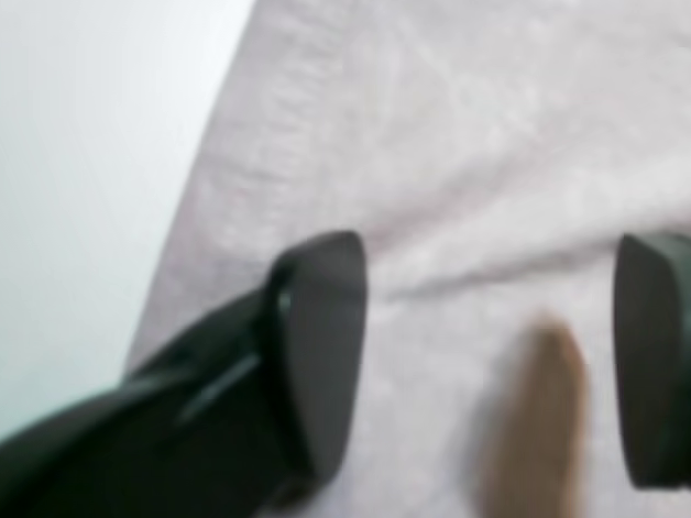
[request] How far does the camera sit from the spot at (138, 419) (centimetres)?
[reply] Approximately 7 centimetres.
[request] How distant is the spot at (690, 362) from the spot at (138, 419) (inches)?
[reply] I get 3 inches.
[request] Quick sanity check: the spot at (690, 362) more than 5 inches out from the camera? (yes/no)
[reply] No
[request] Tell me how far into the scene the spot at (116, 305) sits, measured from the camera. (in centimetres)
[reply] Approximately 14 centimetres.
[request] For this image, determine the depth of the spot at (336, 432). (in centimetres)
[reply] I'd say 10 centimetres.
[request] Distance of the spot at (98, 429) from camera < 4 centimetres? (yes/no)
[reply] No
